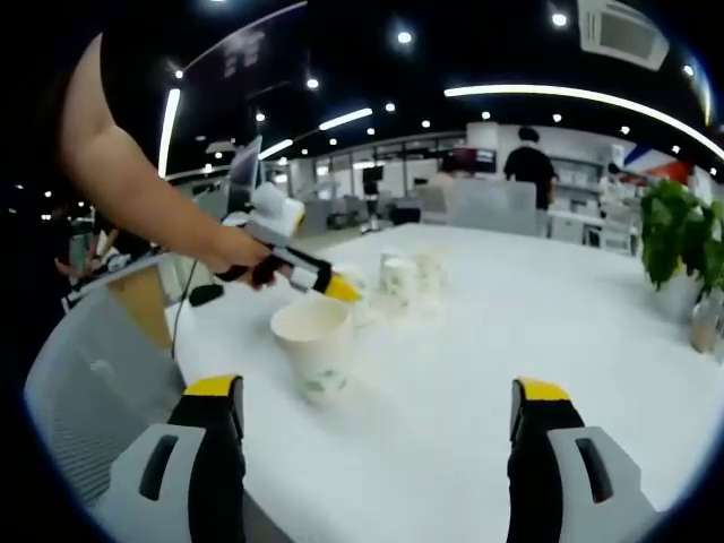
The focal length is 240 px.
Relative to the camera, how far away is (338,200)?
5141 millimetres

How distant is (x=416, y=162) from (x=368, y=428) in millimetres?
5705

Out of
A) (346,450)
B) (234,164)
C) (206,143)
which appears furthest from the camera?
(206,143)

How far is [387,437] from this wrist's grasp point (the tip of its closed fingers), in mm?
99

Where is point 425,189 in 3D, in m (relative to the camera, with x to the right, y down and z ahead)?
(0.543, -0.886, 2.331)

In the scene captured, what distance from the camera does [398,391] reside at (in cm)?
22.8

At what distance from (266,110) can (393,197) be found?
336.9 cm

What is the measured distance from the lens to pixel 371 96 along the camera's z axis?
11.091 feet

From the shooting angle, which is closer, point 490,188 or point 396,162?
point 490,188

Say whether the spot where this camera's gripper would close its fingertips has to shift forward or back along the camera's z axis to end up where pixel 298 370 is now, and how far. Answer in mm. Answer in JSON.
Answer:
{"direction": "forward", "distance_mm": 68}

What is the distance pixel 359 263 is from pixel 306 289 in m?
0.36

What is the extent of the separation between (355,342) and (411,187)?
18.297 feet

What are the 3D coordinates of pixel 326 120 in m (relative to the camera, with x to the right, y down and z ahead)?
(-0.989, -3.258, 4.224)

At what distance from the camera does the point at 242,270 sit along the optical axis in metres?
0.31

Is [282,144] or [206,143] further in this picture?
[282,144]

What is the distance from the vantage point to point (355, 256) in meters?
0.74

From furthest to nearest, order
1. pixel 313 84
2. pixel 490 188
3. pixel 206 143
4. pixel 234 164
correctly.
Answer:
pixel 206 143, pixel 313 84, pixel 490 188, pixel 234 164

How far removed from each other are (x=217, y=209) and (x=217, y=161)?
1.34 metres

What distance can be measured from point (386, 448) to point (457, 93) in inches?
157.23

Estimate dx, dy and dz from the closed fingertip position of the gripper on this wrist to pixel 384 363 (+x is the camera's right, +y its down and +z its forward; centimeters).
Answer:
(0.2, 5.1, 14.7)

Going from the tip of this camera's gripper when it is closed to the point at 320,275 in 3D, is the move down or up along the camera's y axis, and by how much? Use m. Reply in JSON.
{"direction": "up", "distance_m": 0.055}

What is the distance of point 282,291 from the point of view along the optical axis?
505mm

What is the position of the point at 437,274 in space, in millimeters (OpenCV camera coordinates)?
(121, -2, 443)

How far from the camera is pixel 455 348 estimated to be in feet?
0.95

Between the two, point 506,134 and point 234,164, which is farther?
point 506,134

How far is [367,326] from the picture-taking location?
358 millimetres

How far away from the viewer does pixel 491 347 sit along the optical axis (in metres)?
0.28
